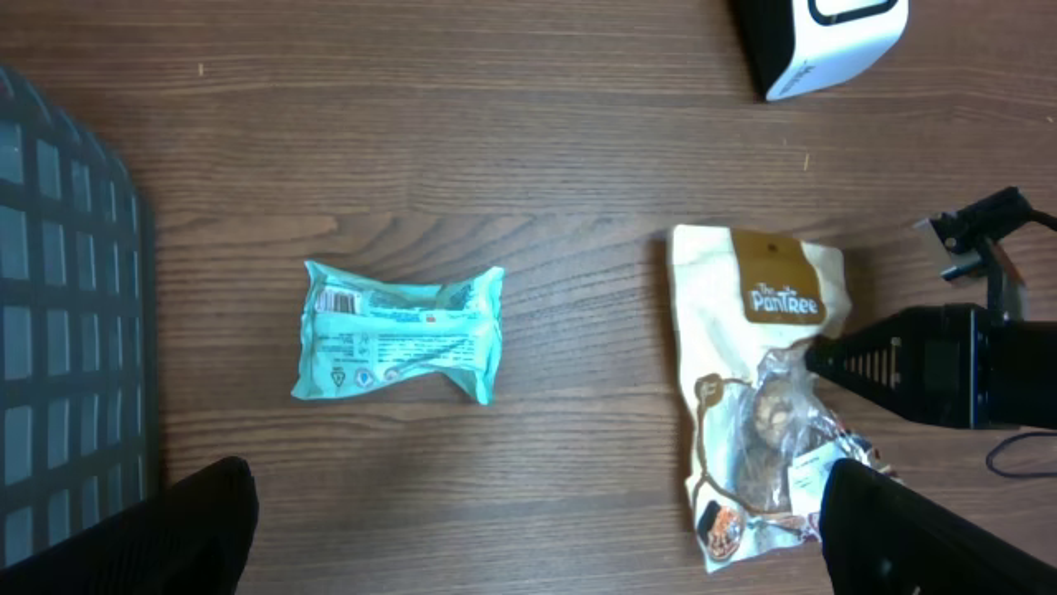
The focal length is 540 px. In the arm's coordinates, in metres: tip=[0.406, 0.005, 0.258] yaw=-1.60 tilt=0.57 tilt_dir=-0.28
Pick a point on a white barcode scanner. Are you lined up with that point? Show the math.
White barcode scanner: pixel (821, 38)
Where the gripper would land: (467, 391)
Offset right in the picture ≈ 0.222 m
Offset up in the picture ≈ 0.231 m
Picture right, in the arm's axes = (cos(yaw), sin(yaw)) = (cos(-1.60), sin(-1.60)) = (-0.029, -1.000)
Picture up, in the arm's axes = (-sin(yaw), cos(yaw)) = (1.000, -0.029)
Move = offset right × picture right + offset up × picture up = 0.222 × (-0.029, -1.000) + 0.231 × (1.000, -0.029) = (0.225, -0.229) m
New position = tip + move = (0.406, 0.005) + (0.225, -0.229) = (0.631, -0.224) m
Distance to move = √(0.225² + (-0.229)²) = 0.321 m
Lined up (within 0.02 m)? 0.321 ≥ 0.02, so no
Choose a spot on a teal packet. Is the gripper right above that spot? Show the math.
Teal packet: pixel (397, 333)
Where the gripper would land: (467, 391)
Offset right in the picture ≈ -0.043 m
Offset up in the picture ≈ 0.035 m
Picture right, in the arm's axes = (cos(yaw), sin(yaw)) = (cos(-1.60), sin(-1.60)) = (-0.029, -1.000)
Picture up, in the arm's axes = (-sin(yaw), cos(yaw)) = (1.000, -0.029)
Move = offset right × picture right + offset up × picture up = -0.043 × (-0.029, -1.000) + 0.035 × (1.000, -0.029) = (0.036, 0.042) m
New position = tip + move = (0.406, 0.005) + (0.036, 0.042) = (0.442, 0.047) m
Distance to move = √(0.036² + 0.042²) = 0.055 m
Lined up (within 0.02 m)? 0.055 ≥ 0.02, so no
